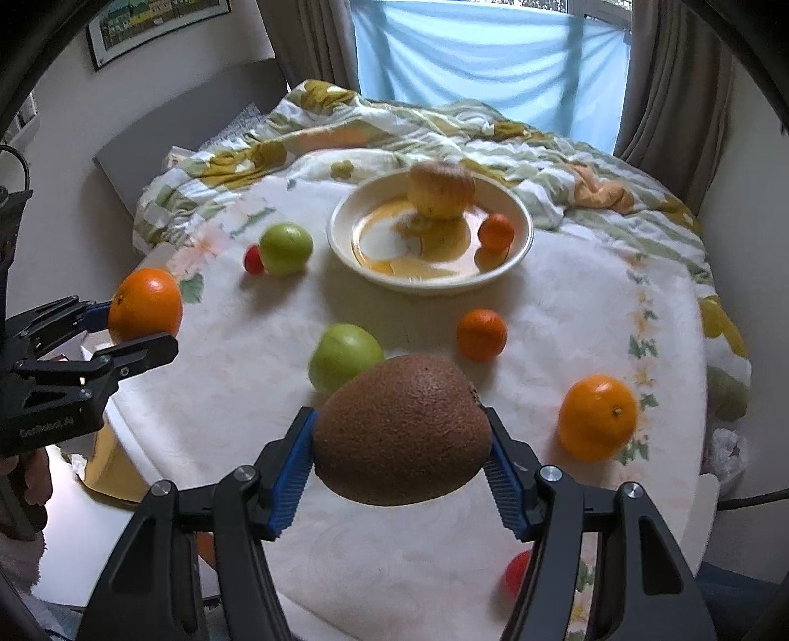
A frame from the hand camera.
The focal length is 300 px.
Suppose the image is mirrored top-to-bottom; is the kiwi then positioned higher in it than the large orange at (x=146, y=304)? yes
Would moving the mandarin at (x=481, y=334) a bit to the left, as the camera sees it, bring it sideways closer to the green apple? yes
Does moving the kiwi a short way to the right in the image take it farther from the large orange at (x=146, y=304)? yes
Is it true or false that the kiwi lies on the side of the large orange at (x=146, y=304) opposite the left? true
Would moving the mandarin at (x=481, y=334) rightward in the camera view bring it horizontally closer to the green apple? no
